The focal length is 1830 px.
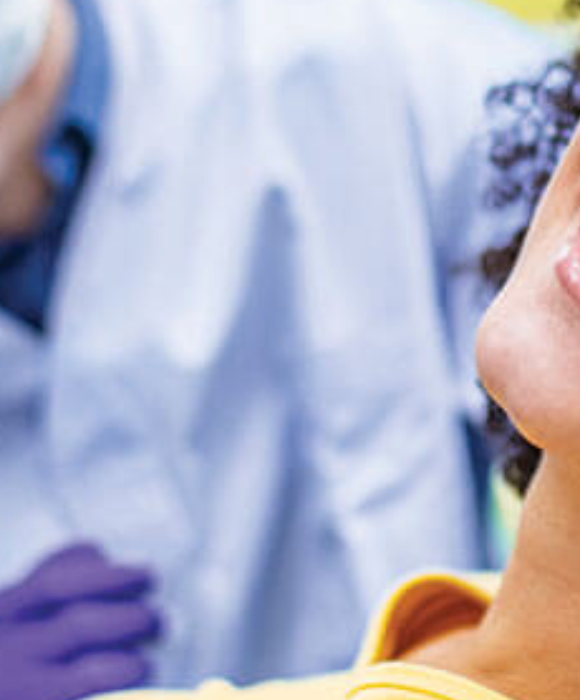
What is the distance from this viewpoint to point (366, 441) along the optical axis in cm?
150

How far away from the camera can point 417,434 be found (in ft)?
4.91

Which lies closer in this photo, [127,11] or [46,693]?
[46,693]

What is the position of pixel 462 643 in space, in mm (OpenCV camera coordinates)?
(97, 164, 1033)

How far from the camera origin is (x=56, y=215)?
1.53 m

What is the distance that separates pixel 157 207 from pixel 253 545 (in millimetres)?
287

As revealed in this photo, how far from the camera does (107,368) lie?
1462 millimetres

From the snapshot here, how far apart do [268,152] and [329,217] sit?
0.07 metres

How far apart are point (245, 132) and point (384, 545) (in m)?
0.37

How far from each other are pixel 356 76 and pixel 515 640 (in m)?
0.70

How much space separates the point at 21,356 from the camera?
4.82 ft

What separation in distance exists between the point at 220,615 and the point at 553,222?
624mm

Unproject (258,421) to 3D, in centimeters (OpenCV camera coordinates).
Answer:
(-3, 6, 151)

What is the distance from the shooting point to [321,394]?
4.90ft

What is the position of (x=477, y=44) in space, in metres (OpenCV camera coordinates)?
(0.17, -0.27, 1.60)

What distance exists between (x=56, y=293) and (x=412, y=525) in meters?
0.34

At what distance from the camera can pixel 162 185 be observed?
59.9 inches

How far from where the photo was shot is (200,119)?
1.55m

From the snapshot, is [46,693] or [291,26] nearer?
[46,693]

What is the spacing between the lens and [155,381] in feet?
4.81

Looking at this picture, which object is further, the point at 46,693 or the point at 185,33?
the point at 185,33
